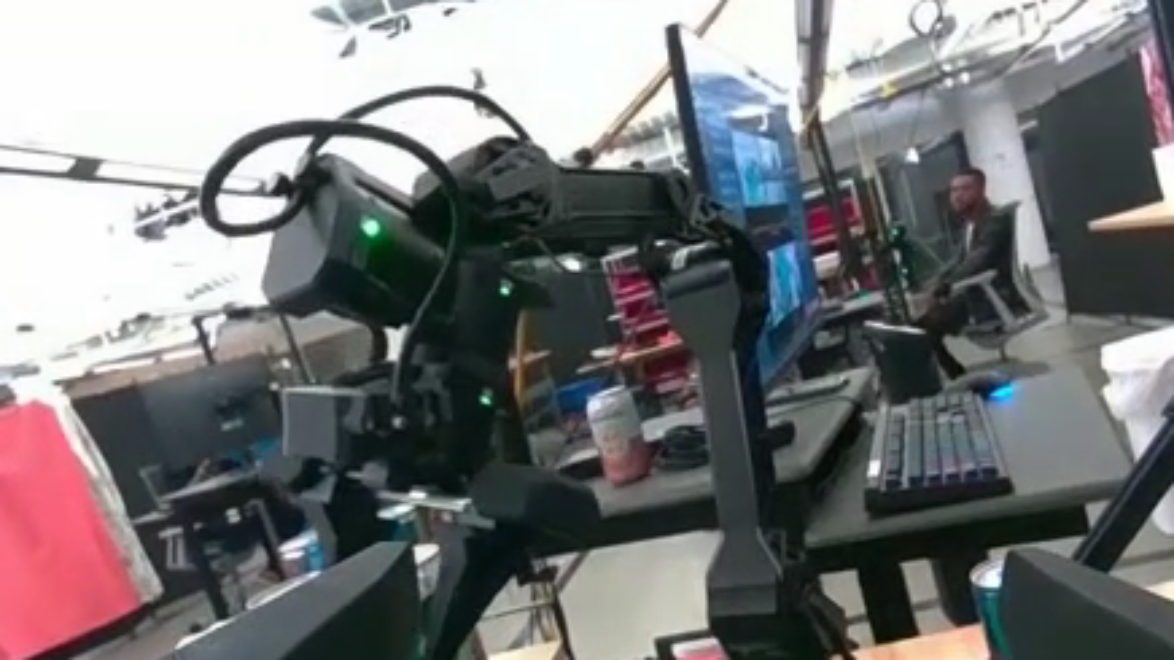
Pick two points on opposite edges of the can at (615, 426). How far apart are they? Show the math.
True size ≈ 12.1 cm
Edge pixels: (605, 392), (632, 480)
Size in the image = √((632 - 605)² + (480 - 392)²) = 92 px
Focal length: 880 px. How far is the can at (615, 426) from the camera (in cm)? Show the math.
Depth = focal length × true size / size in the image = 880 × 12.1 / 92 = 115.7 cm
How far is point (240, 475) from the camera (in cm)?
362.4
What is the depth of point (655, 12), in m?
4.137
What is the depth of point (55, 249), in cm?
450.2
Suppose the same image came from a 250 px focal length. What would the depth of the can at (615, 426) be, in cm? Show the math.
Depth = focal length × true size / size in the image = 250 × 12.1 / 92 = 32.9 cm
